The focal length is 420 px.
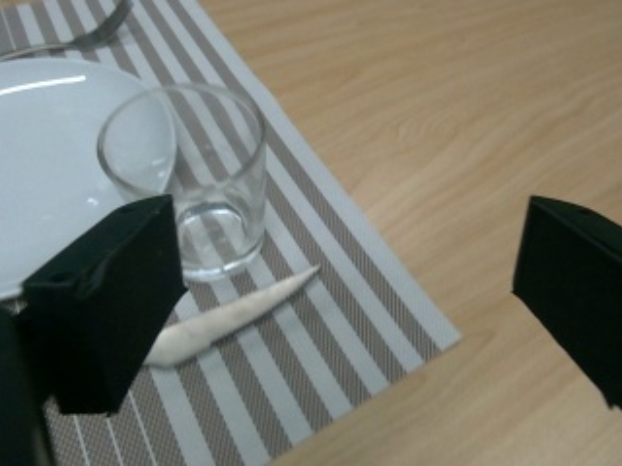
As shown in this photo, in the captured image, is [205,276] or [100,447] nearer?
[100,447]

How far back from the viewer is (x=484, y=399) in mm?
214

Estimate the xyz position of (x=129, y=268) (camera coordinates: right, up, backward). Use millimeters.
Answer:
(-33, -6, -77)

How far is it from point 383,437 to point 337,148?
7.65 inches

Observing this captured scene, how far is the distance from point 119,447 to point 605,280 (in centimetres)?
20.9

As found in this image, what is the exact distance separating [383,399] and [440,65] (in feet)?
0.97

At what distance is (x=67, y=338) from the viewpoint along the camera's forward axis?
6.7cm

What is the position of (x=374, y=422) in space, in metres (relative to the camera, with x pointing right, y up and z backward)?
(0.031, -0.093, -0.206)

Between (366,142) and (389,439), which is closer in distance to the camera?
(389,439)

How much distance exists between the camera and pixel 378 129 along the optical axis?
32.2 centimetres

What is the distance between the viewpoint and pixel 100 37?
1.205 ft

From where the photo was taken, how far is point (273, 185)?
28.7 cm

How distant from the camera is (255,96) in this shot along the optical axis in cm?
33.8

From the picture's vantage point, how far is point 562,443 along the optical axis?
0.667 ft

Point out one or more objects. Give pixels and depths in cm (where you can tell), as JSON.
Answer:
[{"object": "slender white utensil", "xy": [234, 311], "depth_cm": 23.0}, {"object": "fork", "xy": [59, 45], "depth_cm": 35.8}, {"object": "clear glass", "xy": [183, 179]}]

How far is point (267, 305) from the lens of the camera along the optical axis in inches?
9.19

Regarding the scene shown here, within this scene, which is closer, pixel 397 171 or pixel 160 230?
pixel 160 230

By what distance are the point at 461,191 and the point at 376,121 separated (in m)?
0.09
